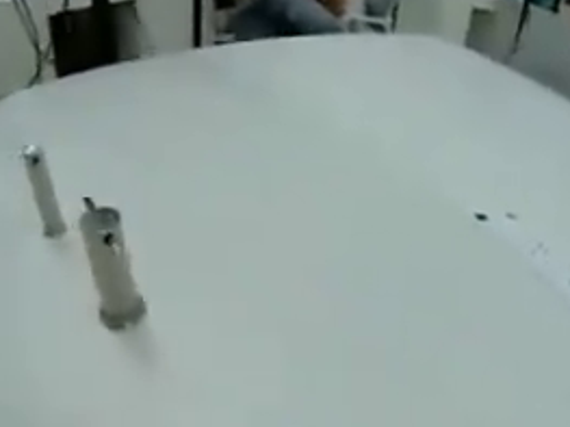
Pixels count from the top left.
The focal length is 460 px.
Range to the point at (423, 122)? Use cm. Just the number. Answer: 49.7
which is nearer, the point at (477, 298) or the point at (389, 118) Answer: point at (477, 298)
Depth reading at the point at (423, 298)? Use cm. Just the number. Answer: 26.7
Which object lies further away from the lens, the point at (358, 369) or the point at (523, 174)? Answer: point at (523, 174)
Estimate how far the point at (358, 369) lies from the point at (523, 174) in the physical scene. Use cm. Just the number. Answer: 32.4
